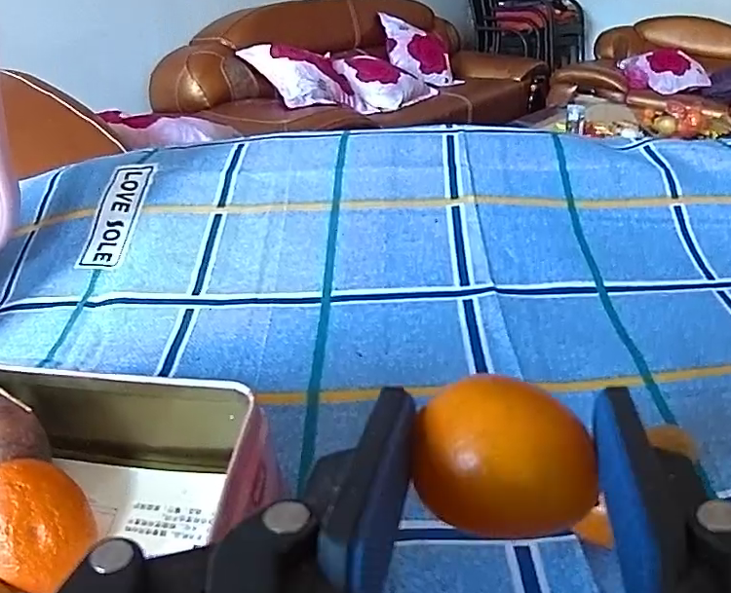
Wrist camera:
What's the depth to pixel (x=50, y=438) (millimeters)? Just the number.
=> 231
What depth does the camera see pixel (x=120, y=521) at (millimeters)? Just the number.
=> 204
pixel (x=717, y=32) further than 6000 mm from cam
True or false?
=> false
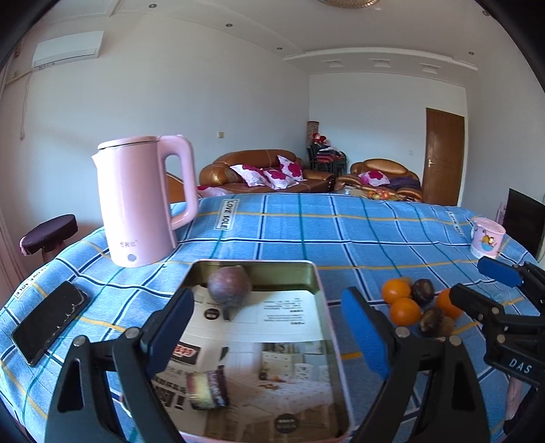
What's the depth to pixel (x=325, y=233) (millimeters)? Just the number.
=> 390
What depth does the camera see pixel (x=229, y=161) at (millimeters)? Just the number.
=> 2512
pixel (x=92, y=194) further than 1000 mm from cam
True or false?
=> true
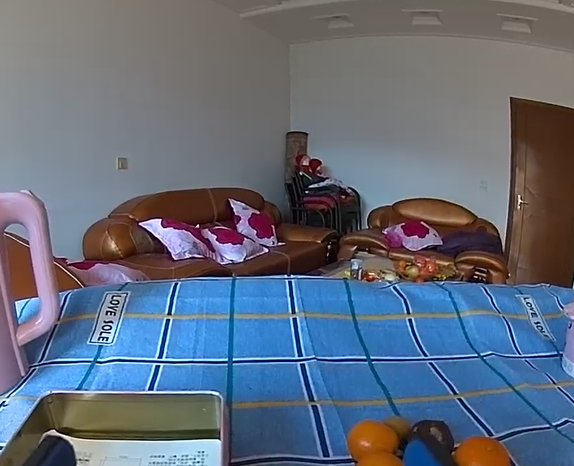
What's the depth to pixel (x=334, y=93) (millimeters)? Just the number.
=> 4537
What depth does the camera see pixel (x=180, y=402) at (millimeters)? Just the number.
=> 269
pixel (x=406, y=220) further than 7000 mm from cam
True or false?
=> false
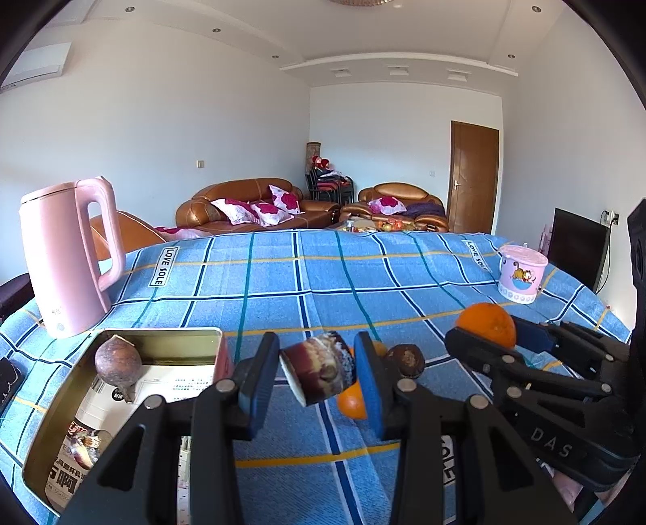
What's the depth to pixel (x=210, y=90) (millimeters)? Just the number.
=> 2088
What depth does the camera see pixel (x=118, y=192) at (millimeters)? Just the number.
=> 1575
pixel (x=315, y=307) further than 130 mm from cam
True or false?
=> true
